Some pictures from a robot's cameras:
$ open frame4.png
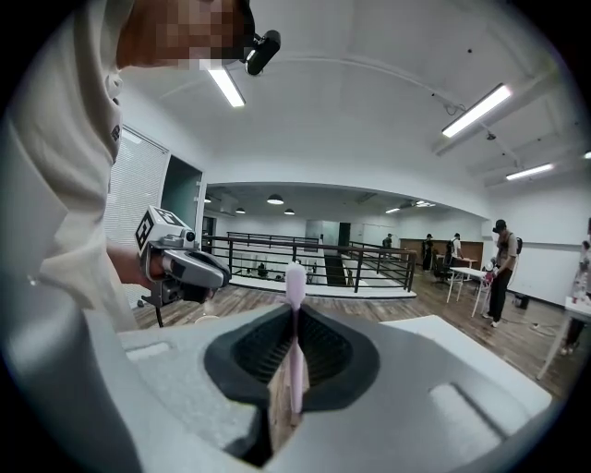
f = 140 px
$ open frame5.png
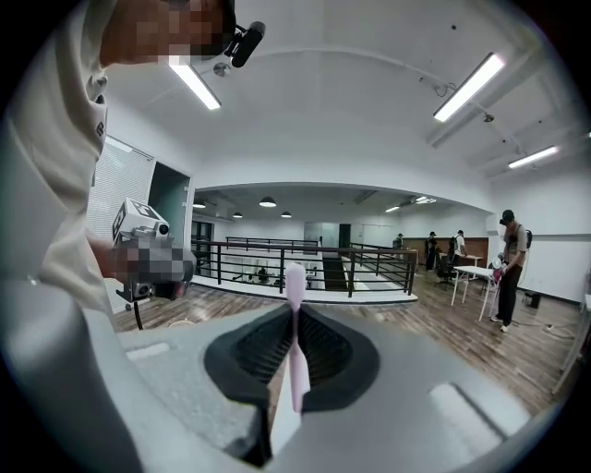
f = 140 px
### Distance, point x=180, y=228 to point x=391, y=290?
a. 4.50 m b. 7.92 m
a.

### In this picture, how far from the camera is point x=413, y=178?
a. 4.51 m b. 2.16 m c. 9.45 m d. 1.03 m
b.

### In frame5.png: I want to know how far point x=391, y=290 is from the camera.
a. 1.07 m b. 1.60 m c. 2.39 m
c.

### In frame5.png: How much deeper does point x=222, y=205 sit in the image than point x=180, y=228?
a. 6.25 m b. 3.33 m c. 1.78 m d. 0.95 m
b.

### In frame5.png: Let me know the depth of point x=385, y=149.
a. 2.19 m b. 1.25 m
a.

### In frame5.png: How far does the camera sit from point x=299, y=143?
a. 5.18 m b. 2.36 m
b.

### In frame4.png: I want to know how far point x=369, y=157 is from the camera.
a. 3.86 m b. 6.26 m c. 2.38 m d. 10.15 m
c.

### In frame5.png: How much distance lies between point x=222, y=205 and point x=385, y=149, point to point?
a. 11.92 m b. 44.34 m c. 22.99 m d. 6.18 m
d.

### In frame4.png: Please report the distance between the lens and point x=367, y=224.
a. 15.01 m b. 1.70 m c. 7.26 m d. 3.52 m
c.

